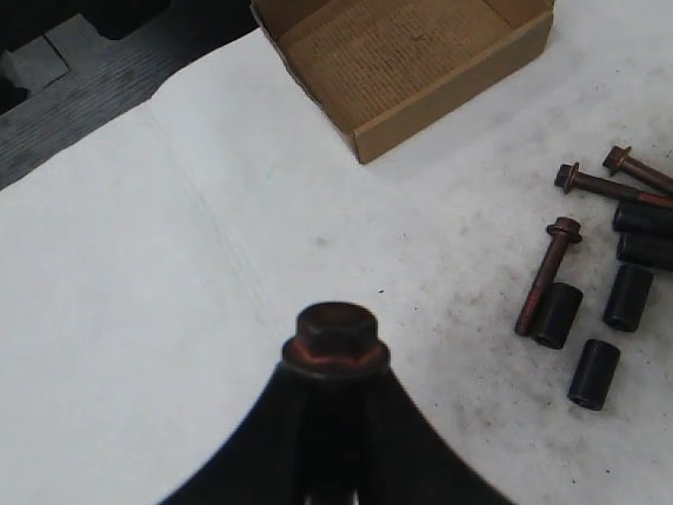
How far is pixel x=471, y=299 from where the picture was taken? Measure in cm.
35.3 cm.
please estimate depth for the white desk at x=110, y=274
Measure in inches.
16.0 in.
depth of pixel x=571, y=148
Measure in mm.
377 mm.
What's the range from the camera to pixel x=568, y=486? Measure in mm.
308 mm.
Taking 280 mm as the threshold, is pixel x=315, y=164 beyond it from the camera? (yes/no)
Yes.
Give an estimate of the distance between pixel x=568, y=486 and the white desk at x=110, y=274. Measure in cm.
31.4 cm.
